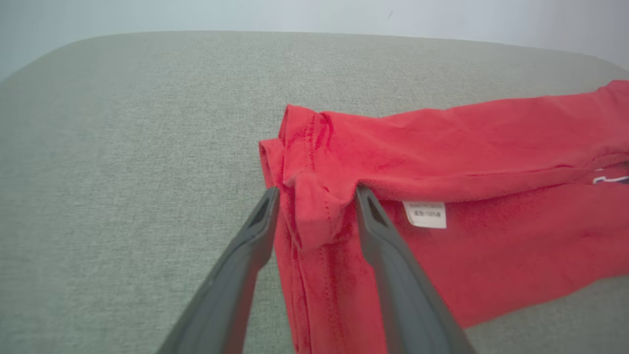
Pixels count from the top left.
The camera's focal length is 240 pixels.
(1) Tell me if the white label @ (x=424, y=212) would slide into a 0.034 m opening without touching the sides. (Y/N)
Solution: Y
